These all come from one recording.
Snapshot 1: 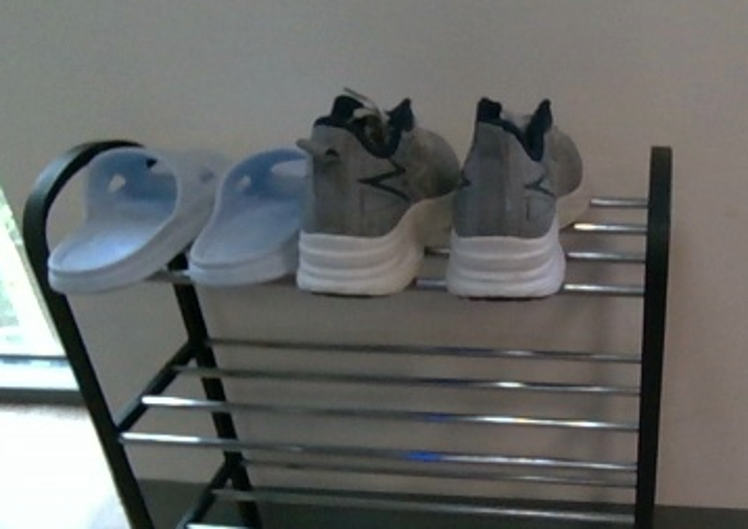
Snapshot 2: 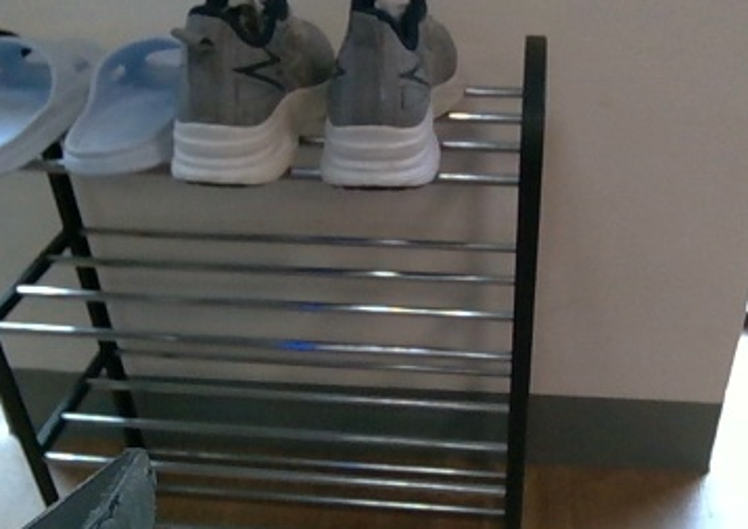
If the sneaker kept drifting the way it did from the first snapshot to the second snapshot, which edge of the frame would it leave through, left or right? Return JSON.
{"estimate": "left"}
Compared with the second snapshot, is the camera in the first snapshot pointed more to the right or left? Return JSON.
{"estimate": "left"}
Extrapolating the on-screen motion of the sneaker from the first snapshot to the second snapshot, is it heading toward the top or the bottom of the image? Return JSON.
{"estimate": "the top"}
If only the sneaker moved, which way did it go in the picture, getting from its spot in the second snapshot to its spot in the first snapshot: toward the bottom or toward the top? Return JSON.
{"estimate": "toward the bottom"}
